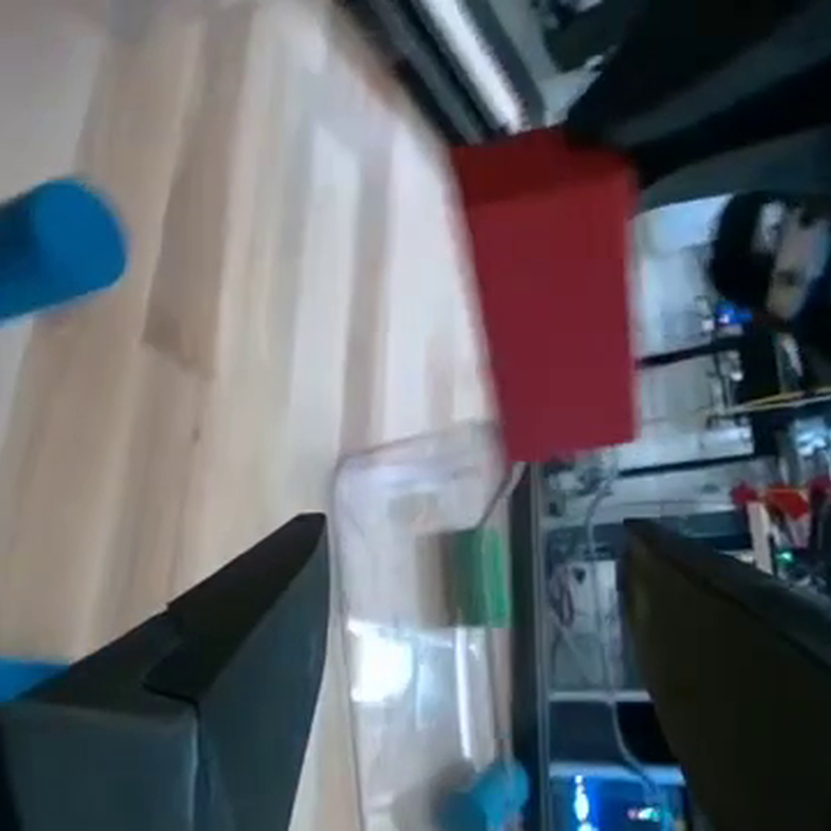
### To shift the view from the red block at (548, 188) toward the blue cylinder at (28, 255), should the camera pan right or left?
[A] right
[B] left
[B] left

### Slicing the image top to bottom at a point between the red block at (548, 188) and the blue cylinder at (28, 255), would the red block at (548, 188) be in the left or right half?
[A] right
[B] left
[A] right

